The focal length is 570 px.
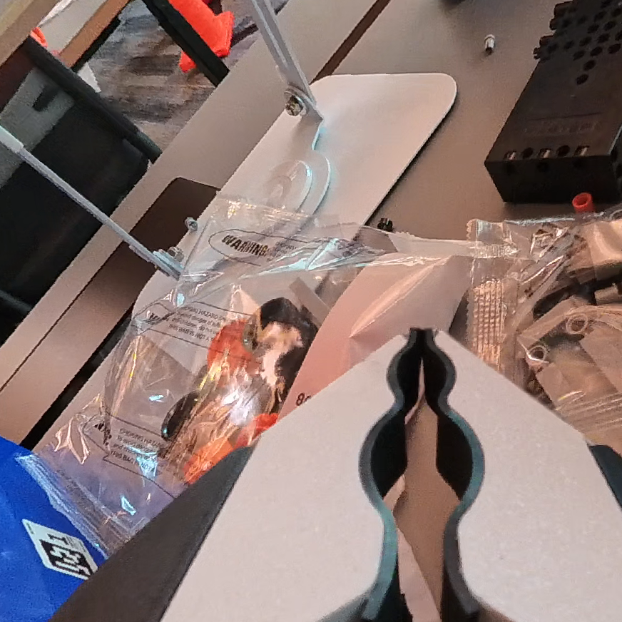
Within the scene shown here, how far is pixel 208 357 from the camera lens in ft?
0.951

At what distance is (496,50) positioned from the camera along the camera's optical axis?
1.116 ft

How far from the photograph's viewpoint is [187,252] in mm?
429

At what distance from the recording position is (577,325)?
0.172 m

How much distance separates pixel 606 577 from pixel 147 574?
0.059 m

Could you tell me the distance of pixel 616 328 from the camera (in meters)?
0.160

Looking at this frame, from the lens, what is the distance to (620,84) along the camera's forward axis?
0.222m

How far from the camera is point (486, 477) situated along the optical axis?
0.082 metres

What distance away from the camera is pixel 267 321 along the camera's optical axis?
0.275 m

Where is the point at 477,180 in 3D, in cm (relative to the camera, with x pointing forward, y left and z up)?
(28.4, -8.5, 6.3)

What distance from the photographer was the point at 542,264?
0.194 m

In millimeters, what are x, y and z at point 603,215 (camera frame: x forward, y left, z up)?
(182, -98, 32)

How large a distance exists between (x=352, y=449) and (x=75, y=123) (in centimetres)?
142.6

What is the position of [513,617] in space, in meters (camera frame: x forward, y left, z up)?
(0.060, -0.024, -0.036)
